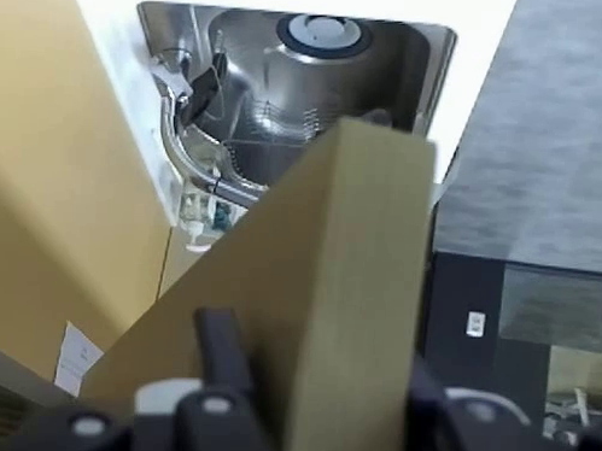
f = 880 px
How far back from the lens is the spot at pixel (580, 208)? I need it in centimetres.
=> It's roughly 450.7 cm from the lens.
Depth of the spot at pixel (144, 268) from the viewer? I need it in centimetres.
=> I'd say 203.2 cm.
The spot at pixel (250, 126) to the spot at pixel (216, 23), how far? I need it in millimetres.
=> About 610 mm.
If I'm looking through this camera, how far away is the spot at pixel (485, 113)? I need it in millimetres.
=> The camera is 3715 mm from the spot at pixel (485, 113).
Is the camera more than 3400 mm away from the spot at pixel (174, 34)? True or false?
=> False.
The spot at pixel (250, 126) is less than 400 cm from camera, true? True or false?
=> True.
